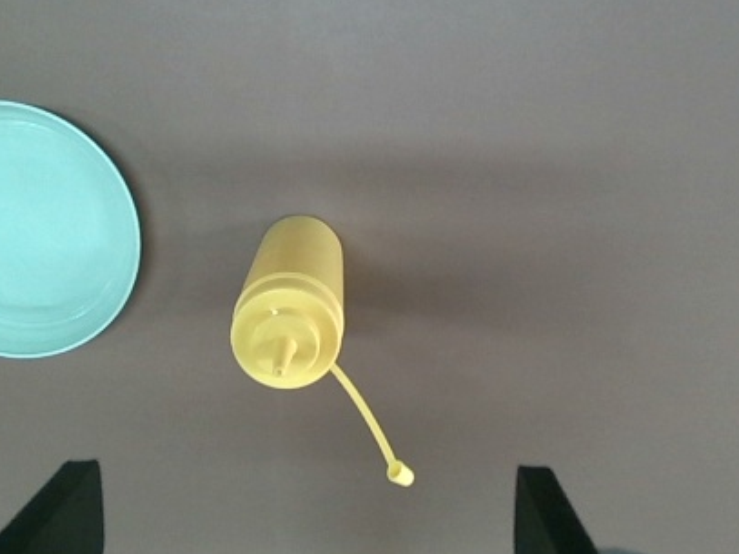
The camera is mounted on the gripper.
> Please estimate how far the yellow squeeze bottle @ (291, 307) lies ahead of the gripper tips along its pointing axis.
8.8 inches
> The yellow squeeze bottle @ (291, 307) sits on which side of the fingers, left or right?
left
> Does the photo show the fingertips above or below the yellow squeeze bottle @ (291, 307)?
below
